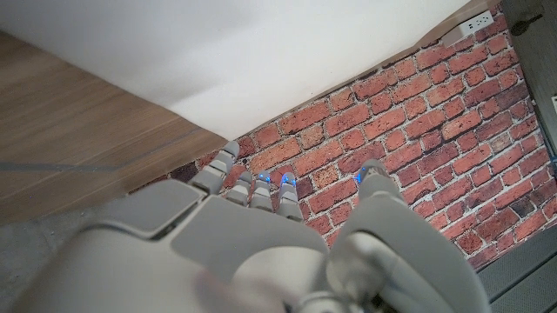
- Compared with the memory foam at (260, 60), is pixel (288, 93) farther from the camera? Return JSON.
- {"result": true}
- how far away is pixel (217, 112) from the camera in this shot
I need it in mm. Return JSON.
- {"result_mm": 318}
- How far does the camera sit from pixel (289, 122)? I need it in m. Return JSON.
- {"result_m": 0.670}
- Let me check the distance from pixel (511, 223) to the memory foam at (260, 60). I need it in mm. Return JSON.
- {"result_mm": 1143}
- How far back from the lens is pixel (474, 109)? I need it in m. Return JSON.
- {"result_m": 0.772}
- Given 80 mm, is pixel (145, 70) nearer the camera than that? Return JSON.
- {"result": false}
